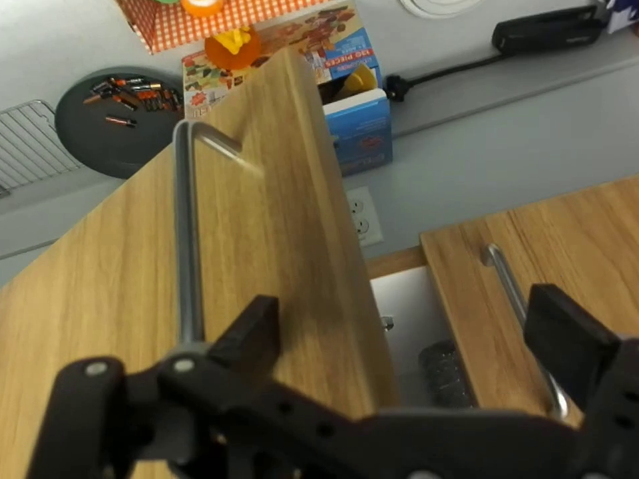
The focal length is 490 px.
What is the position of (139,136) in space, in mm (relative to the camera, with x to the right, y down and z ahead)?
(-323, -186, 862)

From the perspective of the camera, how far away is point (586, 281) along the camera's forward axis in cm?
31.3

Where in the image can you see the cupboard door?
[88,279]

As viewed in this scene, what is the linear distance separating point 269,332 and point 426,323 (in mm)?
319

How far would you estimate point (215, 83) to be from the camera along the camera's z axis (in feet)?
2.312

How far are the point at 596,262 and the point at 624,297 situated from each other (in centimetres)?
2.6

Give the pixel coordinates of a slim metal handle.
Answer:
[188, 227]

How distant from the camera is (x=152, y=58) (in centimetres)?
75.9

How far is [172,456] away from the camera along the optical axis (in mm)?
109

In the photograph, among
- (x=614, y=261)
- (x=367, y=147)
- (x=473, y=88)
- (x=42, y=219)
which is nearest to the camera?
(x=614, y=261)

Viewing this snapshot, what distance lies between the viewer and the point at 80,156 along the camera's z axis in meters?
0.849

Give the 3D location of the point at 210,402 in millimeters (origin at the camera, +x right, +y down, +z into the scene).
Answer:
(-23, 34, 100)

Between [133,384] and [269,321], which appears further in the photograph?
[269,321]

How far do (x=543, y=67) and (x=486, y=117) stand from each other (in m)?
0.133

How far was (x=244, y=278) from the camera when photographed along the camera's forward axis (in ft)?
0.587

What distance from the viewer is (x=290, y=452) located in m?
0.085

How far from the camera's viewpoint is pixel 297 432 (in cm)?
8.3

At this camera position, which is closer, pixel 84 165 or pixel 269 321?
pixel 269 321

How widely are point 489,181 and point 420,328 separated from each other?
405 millimetres
